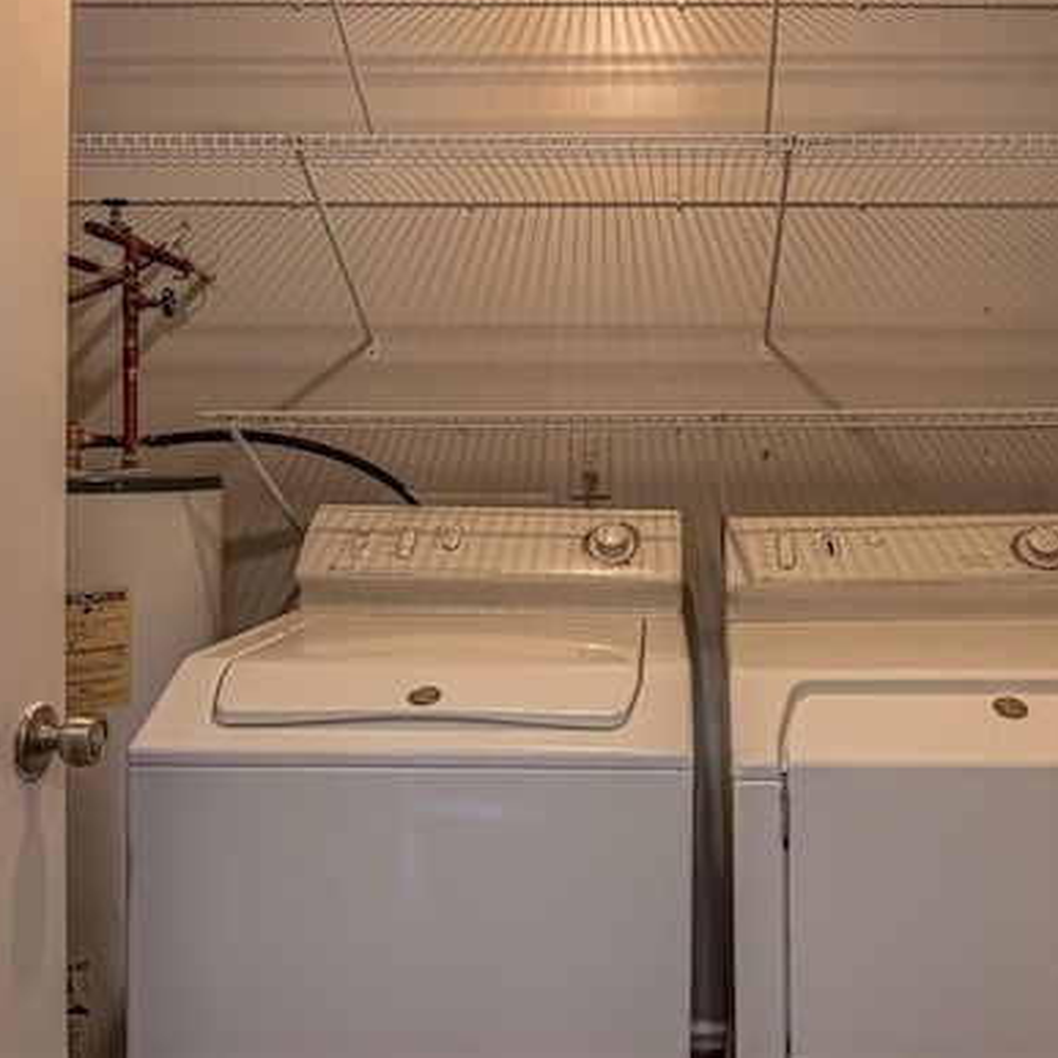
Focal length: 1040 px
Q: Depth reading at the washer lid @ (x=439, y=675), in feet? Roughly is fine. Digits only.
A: 4
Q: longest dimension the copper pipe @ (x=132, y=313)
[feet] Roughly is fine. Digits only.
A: 1
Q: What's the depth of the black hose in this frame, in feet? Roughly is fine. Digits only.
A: 6
